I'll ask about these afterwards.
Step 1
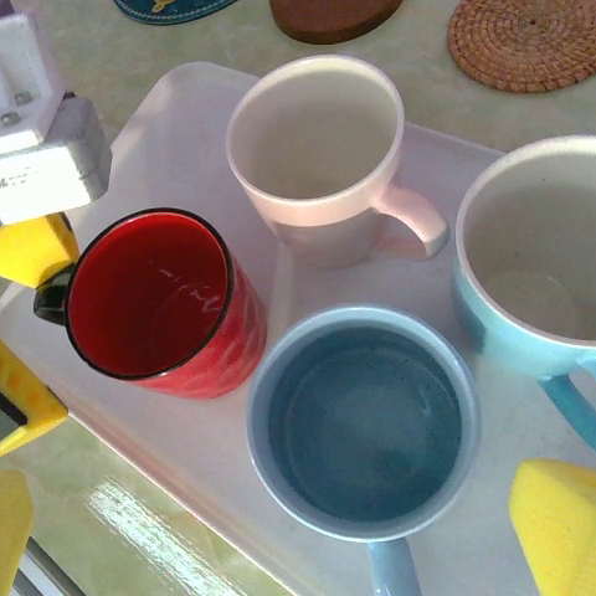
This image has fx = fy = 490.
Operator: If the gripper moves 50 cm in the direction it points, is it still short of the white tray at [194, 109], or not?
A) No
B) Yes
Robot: A
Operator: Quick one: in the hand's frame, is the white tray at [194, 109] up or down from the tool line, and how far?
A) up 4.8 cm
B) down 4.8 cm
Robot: A
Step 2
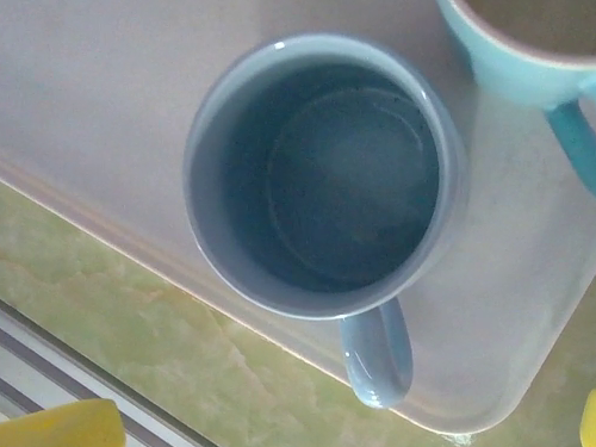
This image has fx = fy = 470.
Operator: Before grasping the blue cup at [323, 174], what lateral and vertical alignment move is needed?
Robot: Left 1.1 cm, up 0.3 cm.
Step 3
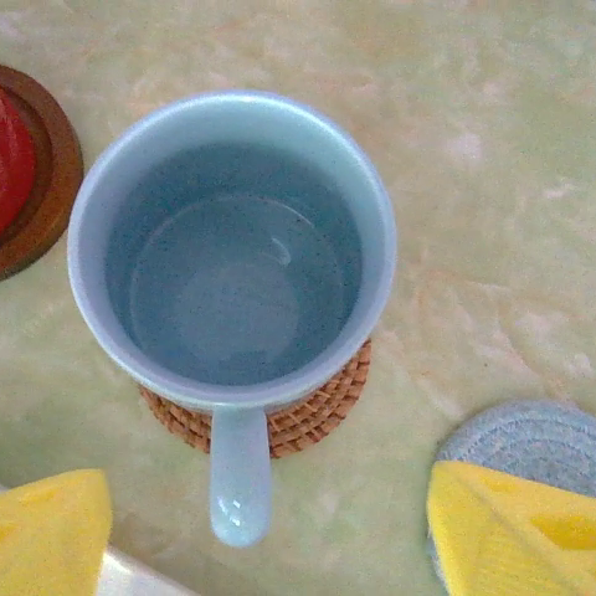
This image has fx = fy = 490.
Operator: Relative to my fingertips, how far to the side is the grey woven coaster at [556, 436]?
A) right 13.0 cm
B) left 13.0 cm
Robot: A
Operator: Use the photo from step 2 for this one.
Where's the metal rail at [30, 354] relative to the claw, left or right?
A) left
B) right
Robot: A
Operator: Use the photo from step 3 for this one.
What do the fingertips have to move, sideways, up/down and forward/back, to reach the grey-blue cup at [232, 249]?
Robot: Left 1.4 cm, up 0.2 cm, forward 13.7 cm.
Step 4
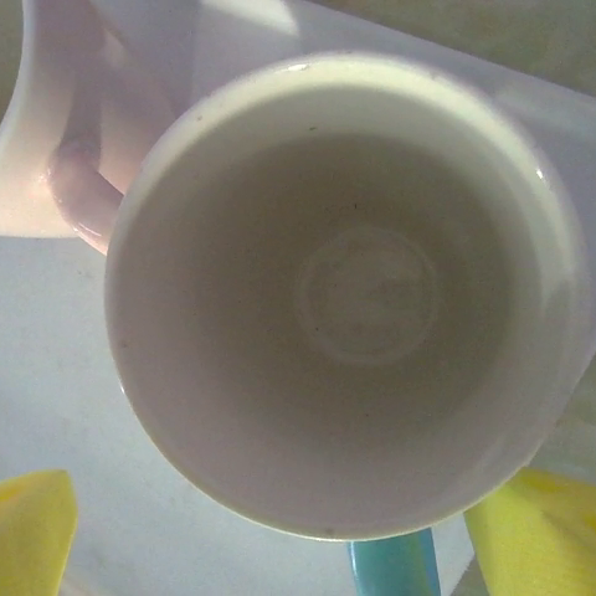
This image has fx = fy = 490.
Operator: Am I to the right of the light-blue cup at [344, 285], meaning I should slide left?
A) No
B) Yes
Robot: A
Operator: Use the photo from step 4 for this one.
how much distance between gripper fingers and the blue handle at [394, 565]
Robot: 2.7 cm.
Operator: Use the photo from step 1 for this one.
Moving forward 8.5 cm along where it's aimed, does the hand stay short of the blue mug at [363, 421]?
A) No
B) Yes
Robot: B
